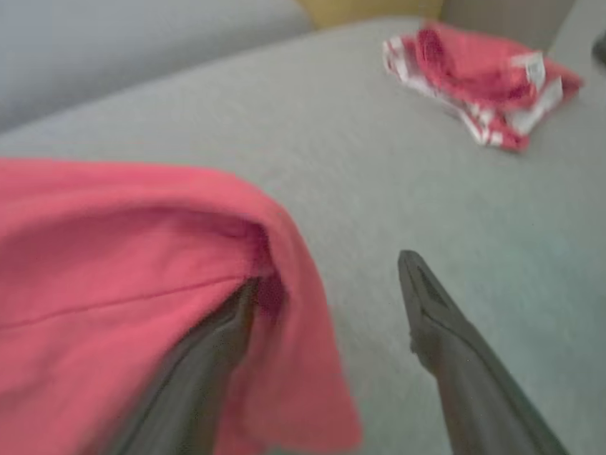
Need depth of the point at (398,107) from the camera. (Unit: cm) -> 32.1cm.
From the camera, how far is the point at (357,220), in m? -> 0.228m.
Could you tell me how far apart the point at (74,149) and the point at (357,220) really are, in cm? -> 22.0cm.
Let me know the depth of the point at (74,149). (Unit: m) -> 0.272m.
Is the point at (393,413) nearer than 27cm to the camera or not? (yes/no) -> Yes.
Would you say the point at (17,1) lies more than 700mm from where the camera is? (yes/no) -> No.
